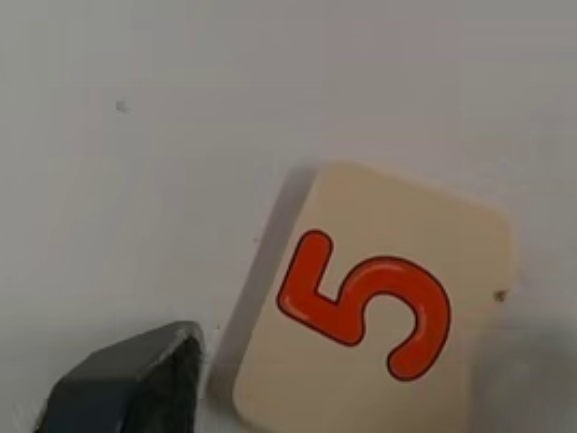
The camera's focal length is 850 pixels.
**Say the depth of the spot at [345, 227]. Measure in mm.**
About 108 millimeters.

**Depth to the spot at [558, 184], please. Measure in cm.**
About 11.3 centimeters.

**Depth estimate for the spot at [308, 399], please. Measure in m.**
About 0.102 meters.

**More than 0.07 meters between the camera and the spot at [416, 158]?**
Yes.

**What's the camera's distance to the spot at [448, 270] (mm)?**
About 107 millimeters.

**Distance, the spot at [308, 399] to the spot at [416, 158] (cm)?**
About 3.5 centimeters.

